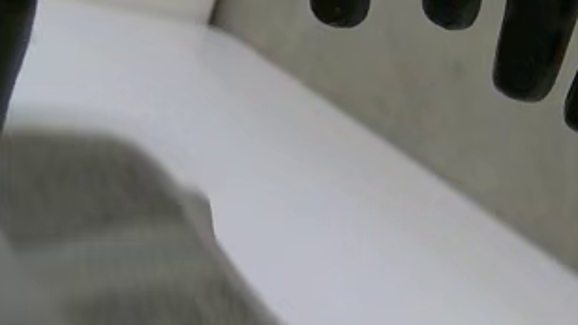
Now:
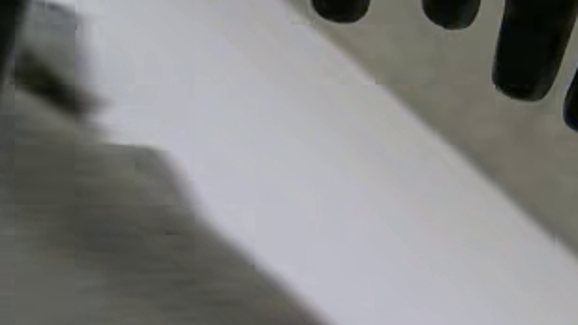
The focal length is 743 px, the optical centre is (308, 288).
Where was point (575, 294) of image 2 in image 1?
out of view
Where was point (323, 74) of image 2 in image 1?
[439, 216]
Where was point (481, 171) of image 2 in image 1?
out of view
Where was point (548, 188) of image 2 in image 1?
out of view
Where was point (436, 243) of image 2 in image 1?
out of view
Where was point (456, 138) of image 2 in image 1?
out of view
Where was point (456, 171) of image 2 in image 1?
out of view
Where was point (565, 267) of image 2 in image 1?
out of view
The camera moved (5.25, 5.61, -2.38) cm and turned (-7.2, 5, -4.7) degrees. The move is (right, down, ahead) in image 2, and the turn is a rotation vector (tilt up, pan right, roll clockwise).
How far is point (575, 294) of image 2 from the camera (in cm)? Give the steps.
Match in image 1: out of view, so can't triangulate
Depth by eye ≈ 57.8 cm
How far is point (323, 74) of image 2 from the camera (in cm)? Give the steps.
Match in image 1: (439, 216)
Lens distortion: small
Corrected for the turn = (439, 216) rotated by (7.2, -5, 4.7) degrees = (384, 130)
Disparity in x = 384 - 323 = 61 px
Pixels from centre = 384 - 308 = 76 px
Depth = (focal length × move right - pixels from centre × move ahead) / disparity = (743 × 5.25 - 76 × (-2.38)) / 61 = (3900.75 - (-180.88)) / 61 = 4081.63 / 61 = 66.9 cm
